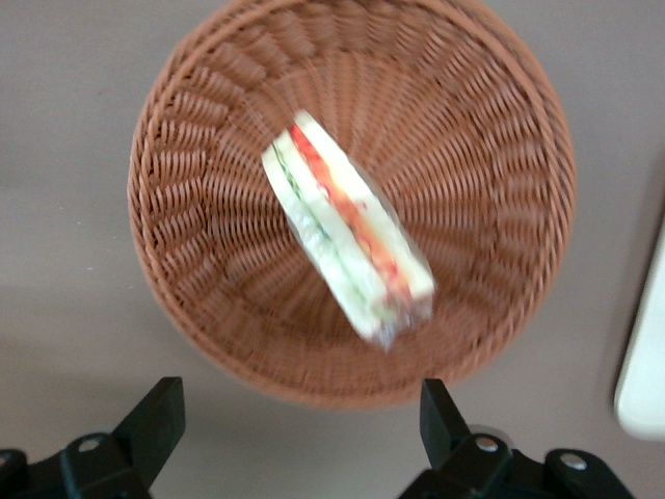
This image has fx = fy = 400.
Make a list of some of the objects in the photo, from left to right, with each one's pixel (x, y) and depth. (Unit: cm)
- wrapped sandwich: [381, 283]; 20.8 cm
- brown wicker basket: [449, 112]; 28.5 cm

